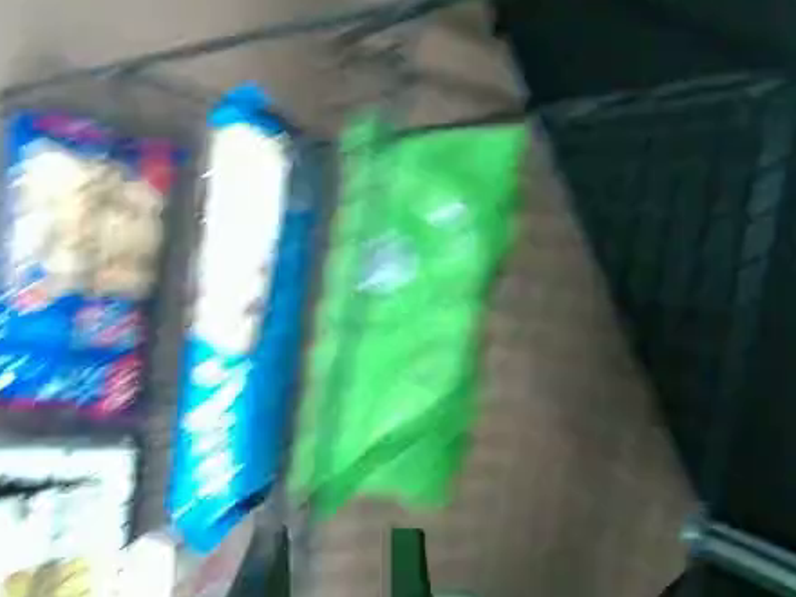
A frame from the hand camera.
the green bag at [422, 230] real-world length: 10.5 cm
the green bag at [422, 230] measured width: 4.6 cm
